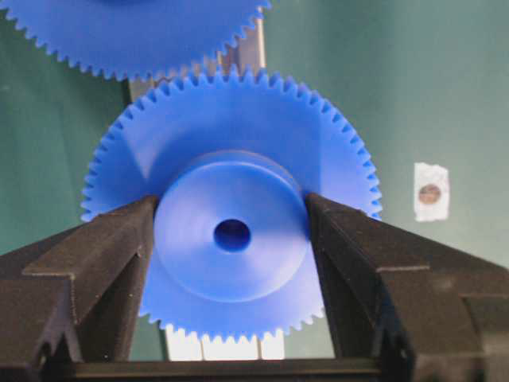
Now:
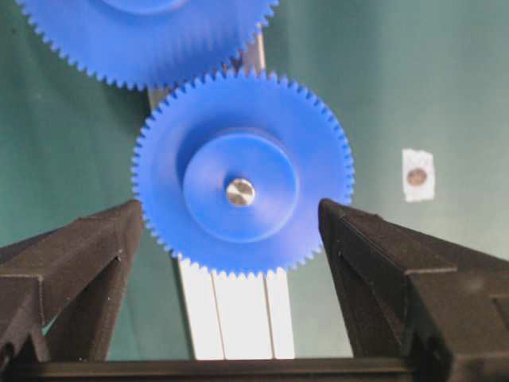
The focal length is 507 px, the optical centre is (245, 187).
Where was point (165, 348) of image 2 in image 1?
hidden
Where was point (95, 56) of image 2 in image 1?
[66, 43]
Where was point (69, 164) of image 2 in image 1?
[38, 166]
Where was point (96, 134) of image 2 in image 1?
[70, 133]
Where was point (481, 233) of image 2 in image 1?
[497, 258]
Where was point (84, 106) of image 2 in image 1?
[57, 100]
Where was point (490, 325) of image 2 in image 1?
on the gripper
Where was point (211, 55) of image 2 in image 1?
[204, 47]
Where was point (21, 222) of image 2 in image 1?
out of view
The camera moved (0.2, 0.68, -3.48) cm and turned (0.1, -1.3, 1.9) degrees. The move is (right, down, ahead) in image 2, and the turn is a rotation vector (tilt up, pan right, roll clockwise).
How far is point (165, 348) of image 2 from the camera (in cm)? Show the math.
Same point in image 1: hidden, so can't triangulate
Estimated depth ≈ 35.6 cm
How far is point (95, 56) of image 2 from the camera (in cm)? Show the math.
Same point in image 1: (66, 43)
Lens distortion: small
With the camera's turn undone = (66, 43) rotated by (-0.1, 1.3, -1.9) degrees = (74, 51)
Disparity in x = 74 - 95 = -21 px
Pixels from centre = 74 - 245 = -171 px
Depth = (focal length * move right - pixels from centre * move ahead) / disparity = (507 * 0.2 - (-171) * (-3.48)) / (-21) = (101.4 - 595.08) / (-21) = -493.68 / (-21) = 23.5 cm
